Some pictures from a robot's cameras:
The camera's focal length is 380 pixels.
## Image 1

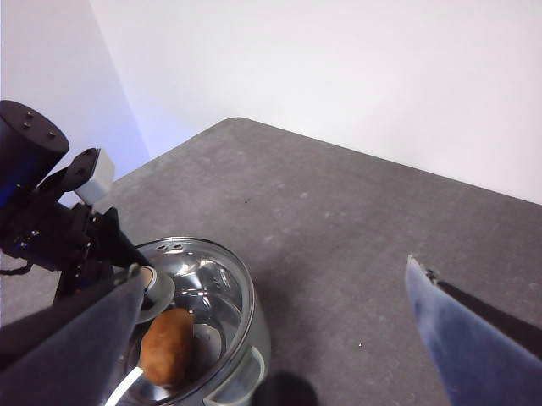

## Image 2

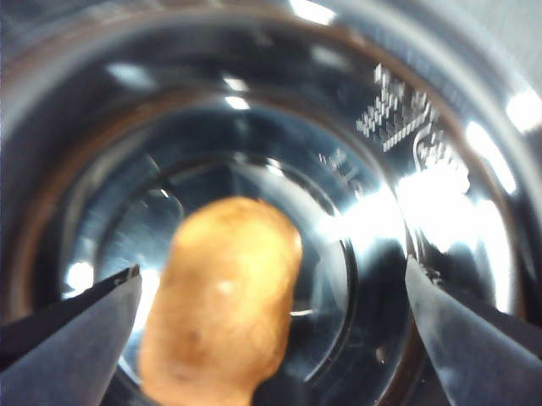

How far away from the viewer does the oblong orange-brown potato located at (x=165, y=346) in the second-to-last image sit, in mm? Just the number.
442
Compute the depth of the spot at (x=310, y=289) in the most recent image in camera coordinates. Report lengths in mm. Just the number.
220
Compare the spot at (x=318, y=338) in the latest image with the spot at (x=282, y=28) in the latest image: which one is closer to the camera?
spot at (x=282, y=28) in the latest image
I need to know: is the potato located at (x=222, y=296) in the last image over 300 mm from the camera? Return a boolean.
false
